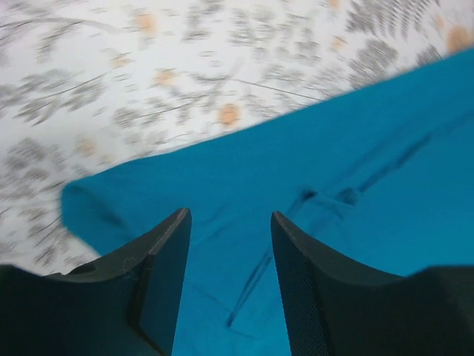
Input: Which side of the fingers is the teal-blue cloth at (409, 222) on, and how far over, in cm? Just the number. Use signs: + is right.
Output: 23.0
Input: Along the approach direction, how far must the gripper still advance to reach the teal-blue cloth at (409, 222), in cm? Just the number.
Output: 11.5
